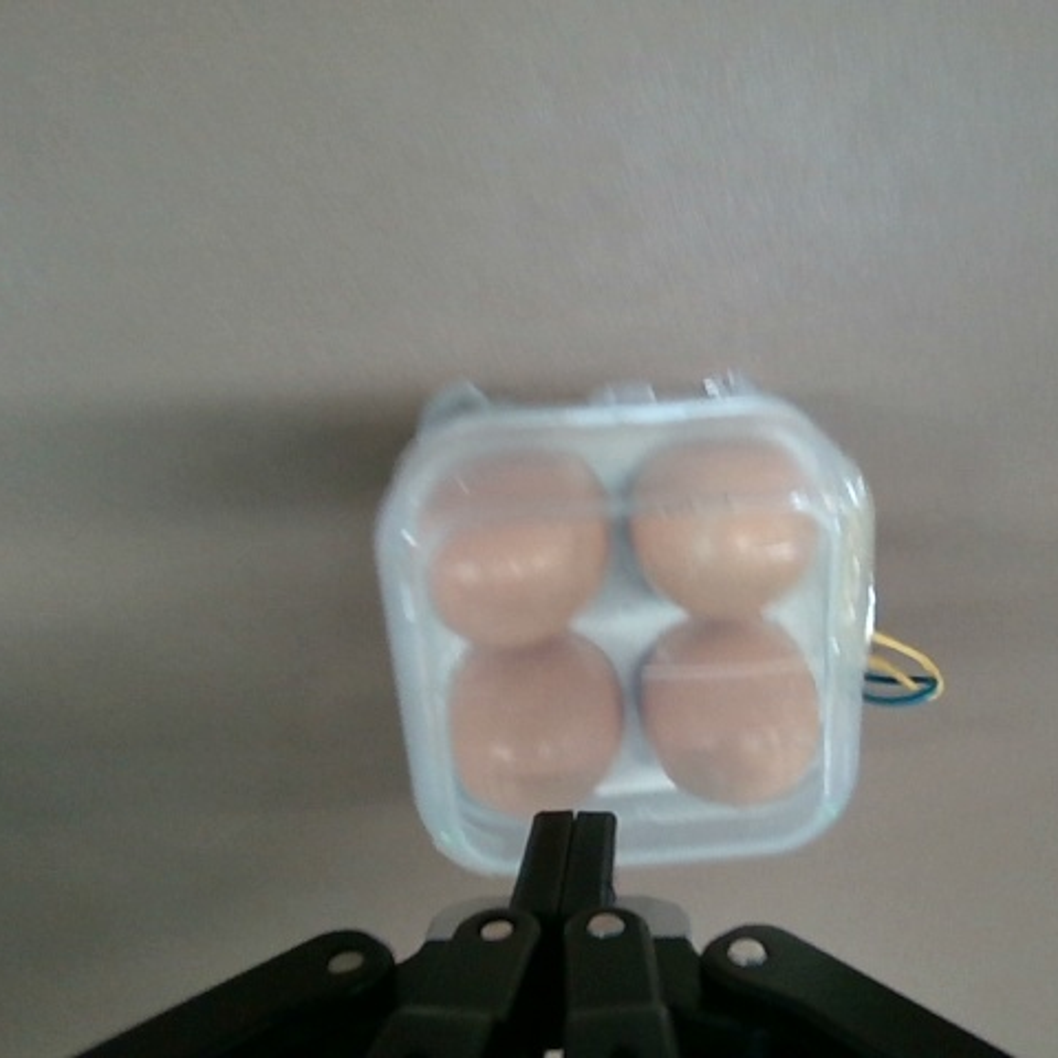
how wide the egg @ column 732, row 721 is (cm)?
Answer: Roughly 4.0 cm
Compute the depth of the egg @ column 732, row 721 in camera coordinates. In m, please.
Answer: Roughly 0.189 m
